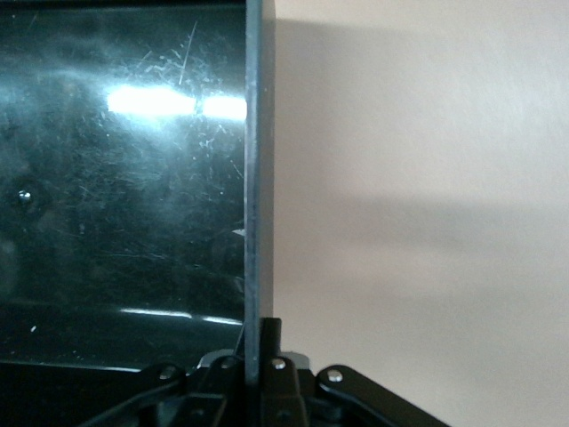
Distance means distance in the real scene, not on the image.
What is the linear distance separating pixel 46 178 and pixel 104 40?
0.283 ft

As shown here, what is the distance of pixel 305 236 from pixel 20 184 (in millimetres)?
175

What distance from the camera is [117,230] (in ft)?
0.67

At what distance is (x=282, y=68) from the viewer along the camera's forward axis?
0.20 metres

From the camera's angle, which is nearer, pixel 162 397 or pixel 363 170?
pixel 162 397

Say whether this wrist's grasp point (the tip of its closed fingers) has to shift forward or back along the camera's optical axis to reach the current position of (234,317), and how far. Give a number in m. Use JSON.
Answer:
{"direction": "forward", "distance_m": 0.044}

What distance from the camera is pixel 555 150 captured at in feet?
0.70

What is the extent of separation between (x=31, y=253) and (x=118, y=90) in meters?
0.12

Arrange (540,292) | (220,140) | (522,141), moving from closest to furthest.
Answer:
(220,140), (522,141), (540,292)

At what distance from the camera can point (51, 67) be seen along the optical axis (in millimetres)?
190

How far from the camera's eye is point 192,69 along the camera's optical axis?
18.4 cm

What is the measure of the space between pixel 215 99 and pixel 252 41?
91 millimetres

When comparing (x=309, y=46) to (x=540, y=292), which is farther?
(x=540, y=292)

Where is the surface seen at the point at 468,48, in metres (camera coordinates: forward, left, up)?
(0.201, -0.107, 0.098)

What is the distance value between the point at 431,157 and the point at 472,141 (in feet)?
0.09

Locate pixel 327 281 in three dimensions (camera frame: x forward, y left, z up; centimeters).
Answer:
(23.0, -2.7, -4.5)

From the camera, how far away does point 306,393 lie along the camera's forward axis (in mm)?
108

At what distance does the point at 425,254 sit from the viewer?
227 mm

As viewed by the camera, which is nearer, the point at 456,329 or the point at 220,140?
the point at 220,140

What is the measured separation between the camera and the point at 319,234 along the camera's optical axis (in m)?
0.22

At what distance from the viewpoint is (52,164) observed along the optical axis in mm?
199

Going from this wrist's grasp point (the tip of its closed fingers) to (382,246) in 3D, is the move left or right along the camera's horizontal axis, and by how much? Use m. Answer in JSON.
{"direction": "right", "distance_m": 0.074}

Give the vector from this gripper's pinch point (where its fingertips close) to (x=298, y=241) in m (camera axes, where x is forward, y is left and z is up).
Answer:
(0.061, -0.018, 0.042)

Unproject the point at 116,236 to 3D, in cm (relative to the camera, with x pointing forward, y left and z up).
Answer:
(20.4, 10.1, -1.3)

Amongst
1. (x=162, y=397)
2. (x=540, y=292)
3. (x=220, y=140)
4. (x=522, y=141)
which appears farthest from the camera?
(x=540, y=292)

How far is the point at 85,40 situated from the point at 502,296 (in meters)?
0.30

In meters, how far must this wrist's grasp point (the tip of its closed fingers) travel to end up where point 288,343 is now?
0.08
